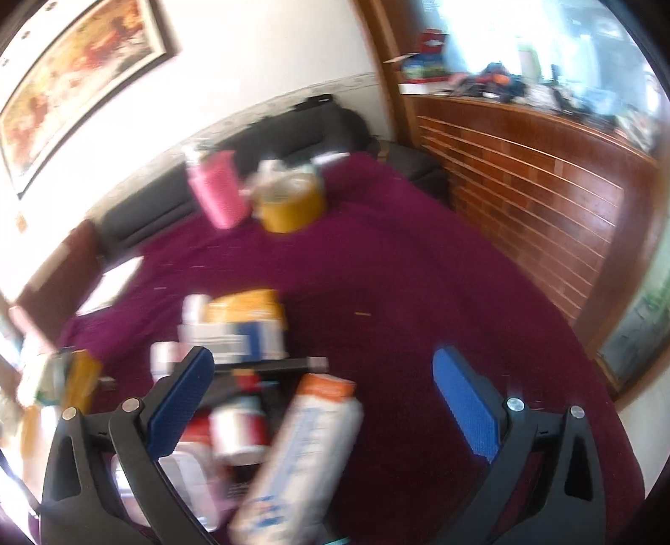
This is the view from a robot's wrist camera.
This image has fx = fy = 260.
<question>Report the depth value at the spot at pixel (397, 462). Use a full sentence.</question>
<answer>The estimated depth of the spot at pixel (397, 462) from the camera is 5.4 in.</answer>
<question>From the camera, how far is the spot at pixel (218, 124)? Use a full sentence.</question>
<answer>Seen from the camera, the spot at pixel (218, 124) lies at a depth of 50.5 in.</answer>
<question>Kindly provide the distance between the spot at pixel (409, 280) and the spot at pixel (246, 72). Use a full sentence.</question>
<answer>From the spot at pixel (409, 280) to the spot at pixel (246, 72) it is 63.1 in.</answer>
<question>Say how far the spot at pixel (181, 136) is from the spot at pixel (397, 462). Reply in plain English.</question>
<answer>Straight-line distance, the spot at pixel (181, 136) to the spot at pixel (397, 462): 70.0 in.</answer>
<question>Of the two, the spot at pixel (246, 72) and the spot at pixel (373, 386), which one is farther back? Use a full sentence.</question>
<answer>From the camera's viewpoint, the farther of the spot at pixel (246, 72) and the spot at pixel (373, 386) is the spot at pixel (246, 72).</answer>
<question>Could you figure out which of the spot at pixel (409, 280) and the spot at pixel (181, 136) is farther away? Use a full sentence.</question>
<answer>As for the spot at pixel (409, 280) and the spot at pixel (181, 136), the farther away is the spot at pixel (181, 136).</answer>
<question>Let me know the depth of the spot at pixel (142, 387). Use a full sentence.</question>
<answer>The z-distance from the camera to the spot at pixel (142, 387) is 9.2 in.</answer>
